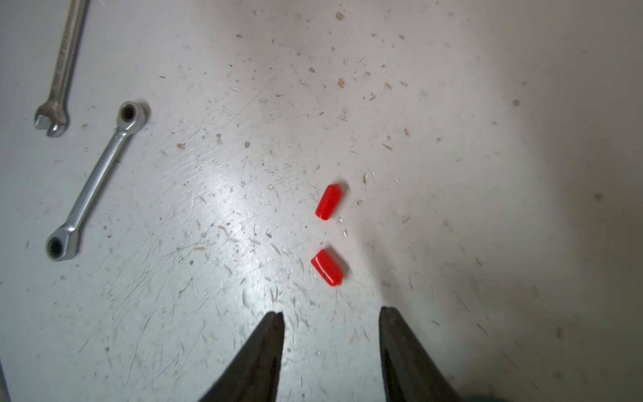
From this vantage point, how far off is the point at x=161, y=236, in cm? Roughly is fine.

17 cm.

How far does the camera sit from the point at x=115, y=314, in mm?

178 mm.

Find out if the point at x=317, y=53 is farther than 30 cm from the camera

No.

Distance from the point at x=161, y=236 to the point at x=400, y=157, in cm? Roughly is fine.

19 cm.

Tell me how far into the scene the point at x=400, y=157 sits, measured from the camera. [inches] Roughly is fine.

6 in.

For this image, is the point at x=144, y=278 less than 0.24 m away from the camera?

Yes.

